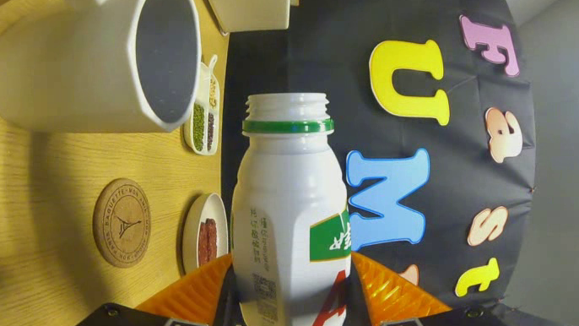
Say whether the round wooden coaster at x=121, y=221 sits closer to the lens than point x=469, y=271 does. yep
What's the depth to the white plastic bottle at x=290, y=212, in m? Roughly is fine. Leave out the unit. 0.10
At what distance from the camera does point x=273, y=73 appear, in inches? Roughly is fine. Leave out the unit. 28
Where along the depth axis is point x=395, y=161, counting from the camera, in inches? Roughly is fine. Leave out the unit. 30
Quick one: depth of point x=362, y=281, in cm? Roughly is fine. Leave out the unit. 11
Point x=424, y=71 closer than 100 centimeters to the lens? yep
